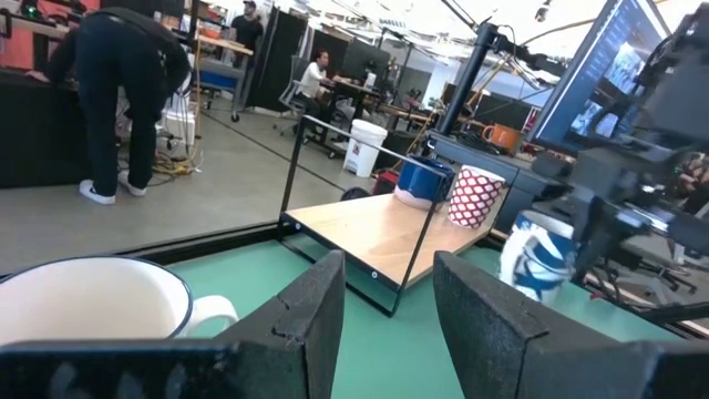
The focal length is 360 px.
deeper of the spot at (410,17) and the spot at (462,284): the spot at (410,17)
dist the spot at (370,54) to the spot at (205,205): 9.3 feet
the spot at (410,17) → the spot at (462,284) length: 15.1 feet
